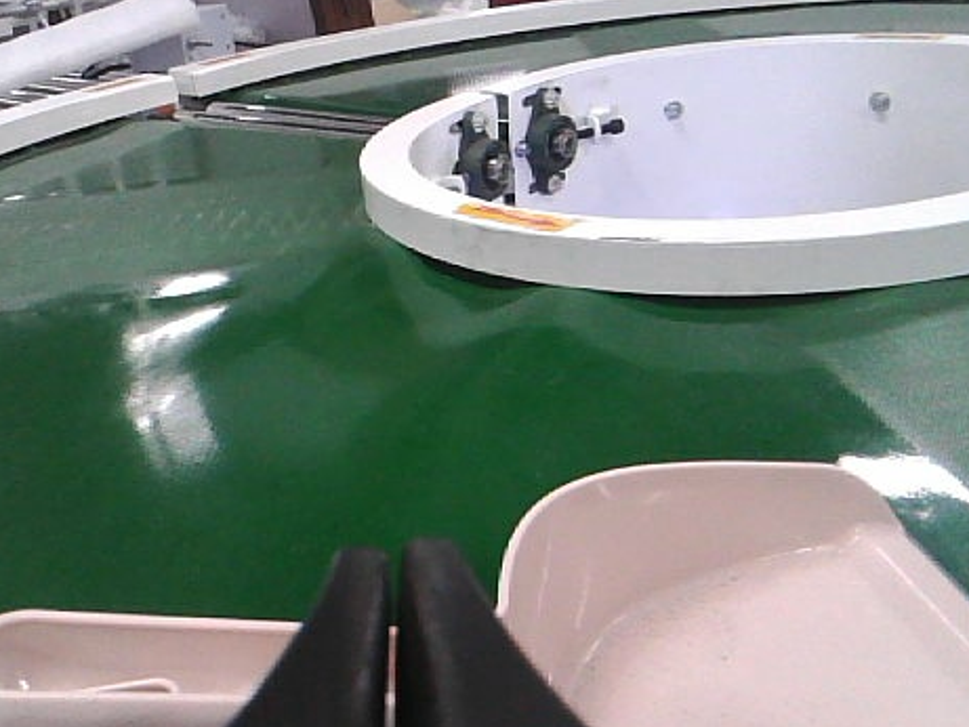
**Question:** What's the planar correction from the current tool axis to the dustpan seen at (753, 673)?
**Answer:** In gripper coordinates, pointing the fingers straight at the dustpan seen at (753, 673) calls for a shift of 11.3 cm to the right and 13.5 cm down.

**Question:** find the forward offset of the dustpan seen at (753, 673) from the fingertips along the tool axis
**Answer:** Only counting the approach direction, the dustpan seen at (753, 673) is forward of the fingertip plane by 15.9 cm.

